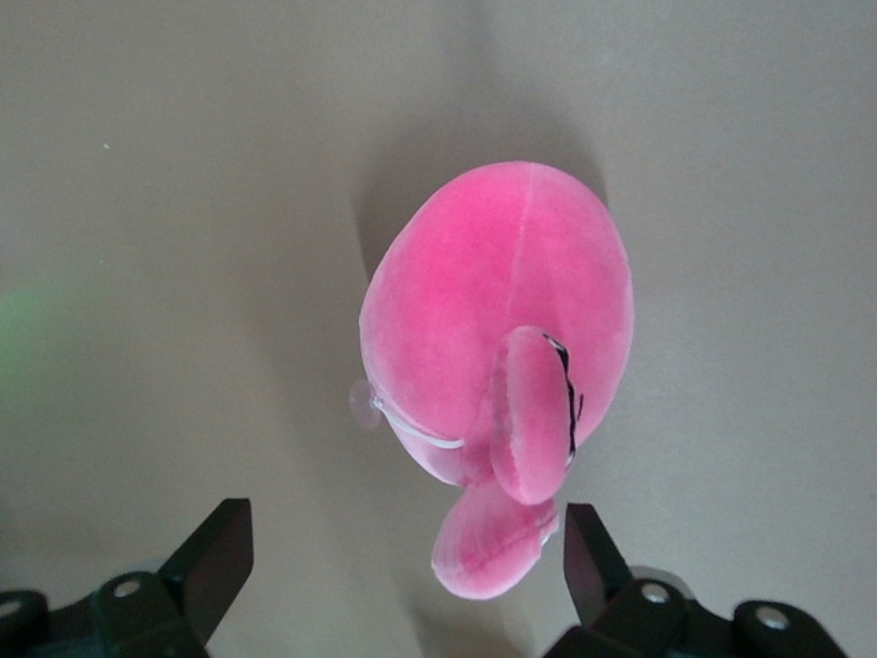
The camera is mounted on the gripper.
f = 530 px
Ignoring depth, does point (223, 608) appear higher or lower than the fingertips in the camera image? Lower
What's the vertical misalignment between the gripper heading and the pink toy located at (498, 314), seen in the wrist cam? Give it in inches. Up by 2.6 inches
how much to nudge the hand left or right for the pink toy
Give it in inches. Right by 1.3 inches
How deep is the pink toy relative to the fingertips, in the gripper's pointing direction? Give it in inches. ~2.5 inches
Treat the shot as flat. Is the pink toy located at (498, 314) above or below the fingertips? Above
